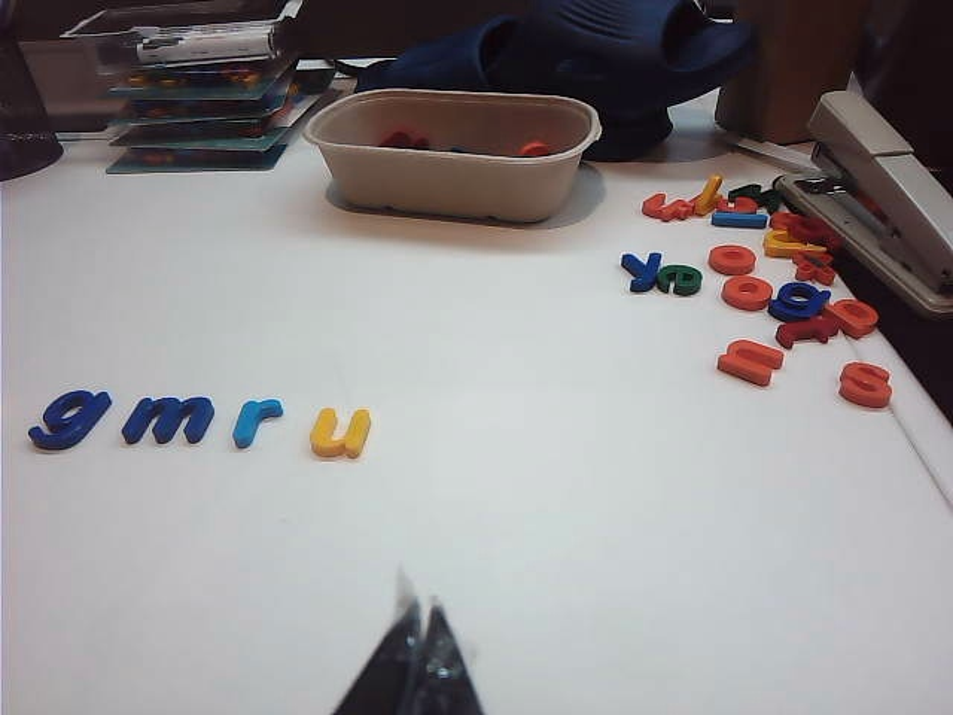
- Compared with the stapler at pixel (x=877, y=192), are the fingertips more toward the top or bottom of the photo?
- bottom
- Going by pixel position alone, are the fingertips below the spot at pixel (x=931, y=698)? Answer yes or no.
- no
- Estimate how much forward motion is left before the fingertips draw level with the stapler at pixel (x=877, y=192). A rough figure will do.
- 30 cm
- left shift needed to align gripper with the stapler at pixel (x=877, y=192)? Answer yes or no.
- no
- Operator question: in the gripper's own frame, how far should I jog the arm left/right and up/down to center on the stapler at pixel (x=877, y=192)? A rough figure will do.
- right 21 cm, down 4 cm
